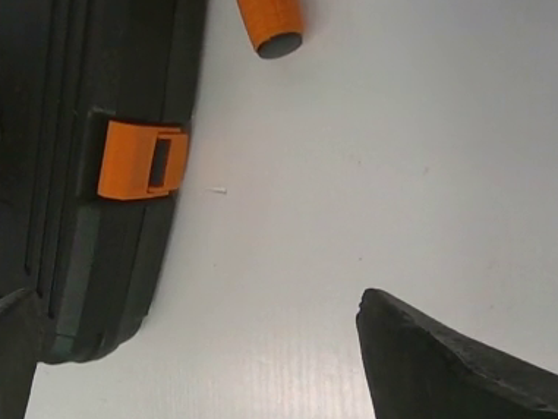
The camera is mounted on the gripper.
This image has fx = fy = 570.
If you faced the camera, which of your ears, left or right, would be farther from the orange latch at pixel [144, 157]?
left
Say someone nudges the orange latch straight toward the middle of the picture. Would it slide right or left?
right
